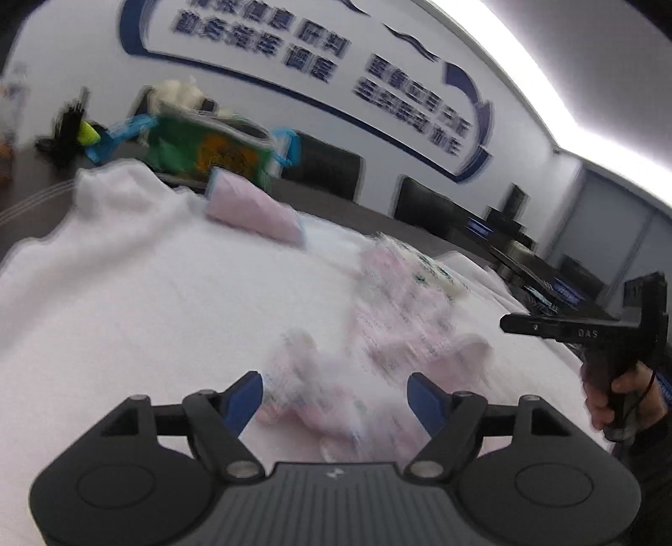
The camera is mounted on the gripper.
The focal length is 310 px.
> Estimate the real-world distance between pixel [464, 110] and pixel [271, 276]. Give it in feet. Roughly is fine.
roughly 11 feet
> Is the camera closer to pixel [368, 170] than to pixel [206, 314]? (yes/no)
no
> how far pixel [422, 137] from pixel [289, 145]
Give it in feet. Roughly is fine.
roughly 8 feet
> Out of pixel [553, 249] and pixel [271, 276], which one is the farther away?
pixel [553, 249]
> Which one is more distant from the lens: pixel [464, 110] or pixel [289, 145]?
pixel [464, 110]
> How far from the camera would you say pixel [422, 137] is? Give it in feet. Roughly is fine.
roughly 9 feet
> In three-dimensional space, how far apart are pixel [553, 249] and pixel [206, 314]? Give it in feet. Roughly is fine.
roughly 15 feet
